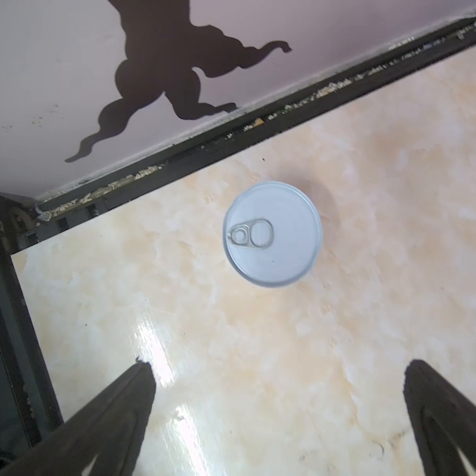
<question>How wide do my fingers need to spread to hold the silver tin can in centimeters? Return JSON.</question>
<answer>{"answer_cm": 7.4}</answer>
